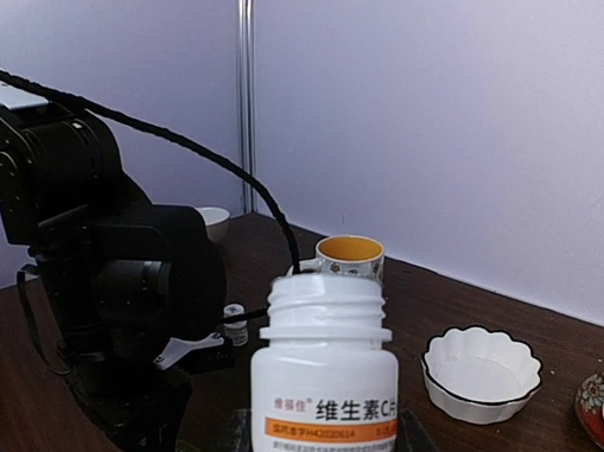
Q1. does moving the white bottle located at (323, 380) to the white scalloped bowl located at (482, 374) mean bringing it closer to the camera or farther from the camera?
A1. farther

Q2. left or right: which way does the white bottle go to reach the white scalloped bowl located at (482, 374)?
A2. right

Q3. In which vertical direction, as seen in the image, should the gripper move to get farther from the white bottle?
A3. down

